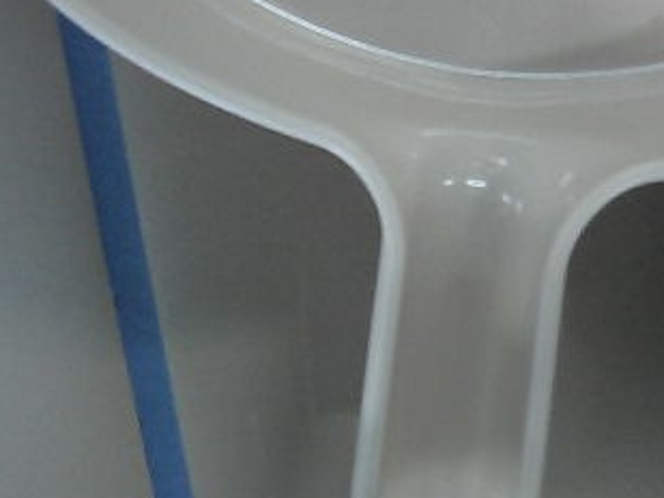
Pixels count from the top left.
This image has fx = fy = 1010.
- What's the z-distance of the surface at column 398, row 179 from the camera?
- 18.4 cm
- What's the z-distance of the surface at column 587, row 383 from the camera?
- 23.2 cm
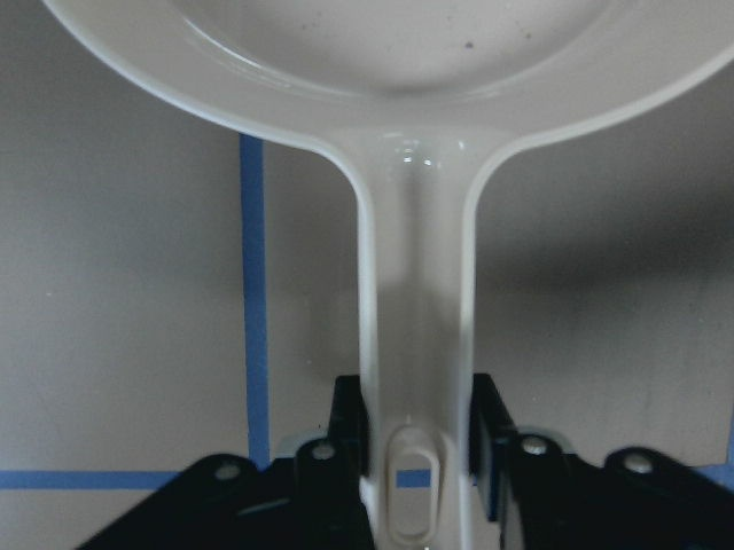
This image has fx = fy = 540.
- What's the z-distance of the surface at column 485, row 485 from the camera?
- 12.4 cm
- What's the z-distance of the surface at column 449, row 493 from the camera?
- 14.6 cm
